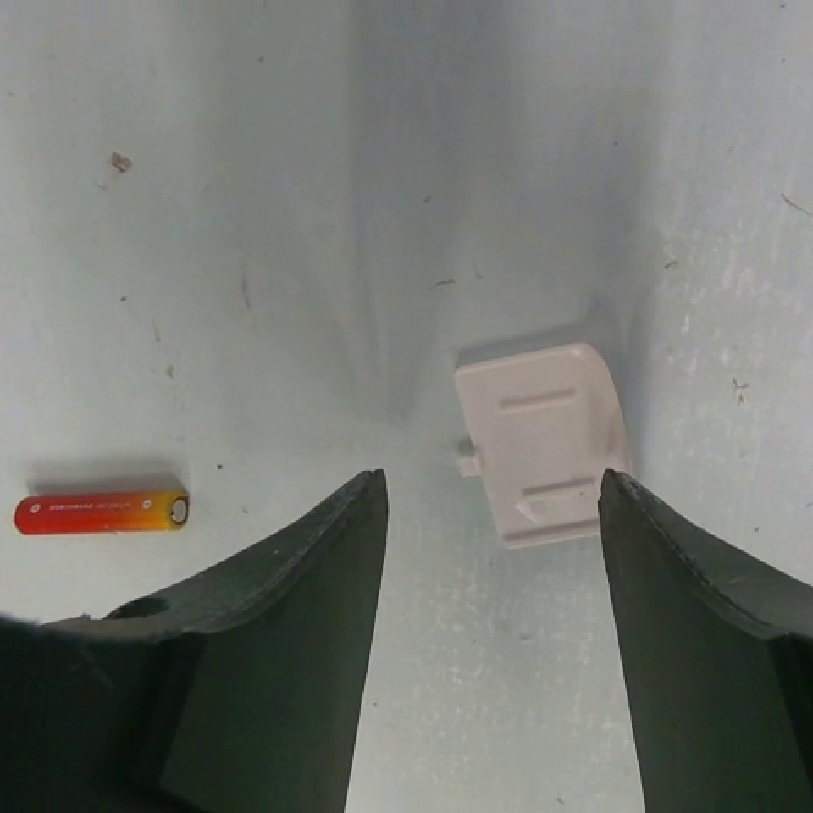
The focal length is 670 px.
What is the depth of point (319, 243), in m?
0.14
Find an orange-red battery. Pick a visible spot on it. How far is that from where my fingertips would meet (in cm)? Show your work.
Where the fingertips would meet: pixel (491, 486), depth ≈ 14.9 cm
Orange-red battery: pixel (141, 508), depth ≈ 16.6 cm
Ahead = object depth - fingertip depth = 16.6 - 14.9 = 1.7 cm
Right of the fingertips ≈ -8.8 cm
Down from the fingertips ≈ 0.8 cm
Total distance = √(ahead² + right² + down²) = √(1.7² + (-8.8)² + 0.8²) = 9.0 cm
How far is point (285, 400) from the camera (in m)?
0.16
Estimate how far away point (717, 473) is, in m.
0.16
